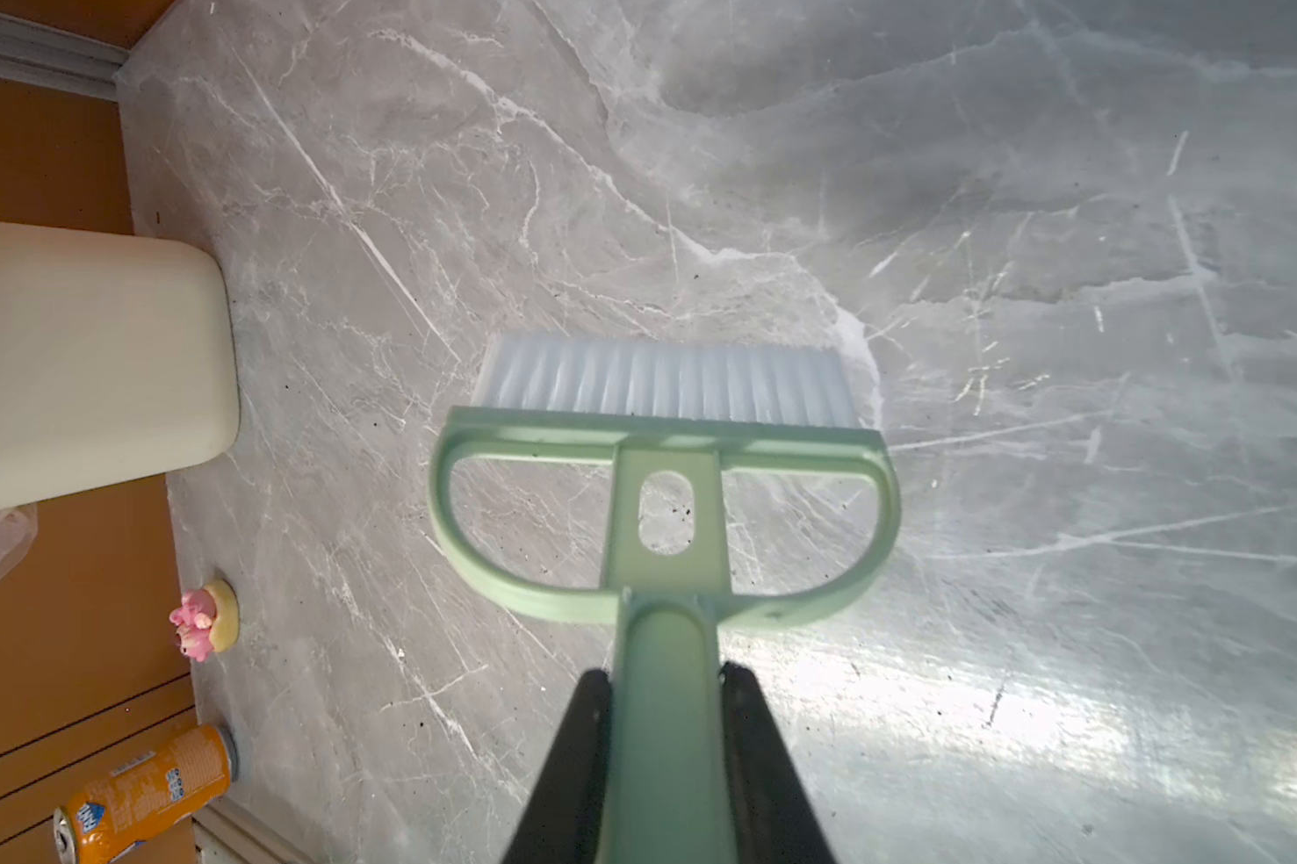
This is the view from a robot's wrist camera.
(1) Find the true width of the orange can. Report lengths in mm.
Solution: 64mm
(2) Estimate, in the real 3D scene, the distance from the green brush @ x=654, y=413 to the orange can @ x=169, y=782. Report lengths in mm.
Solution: 680mm
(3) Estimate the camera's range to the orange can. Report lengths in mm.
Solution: 528mm
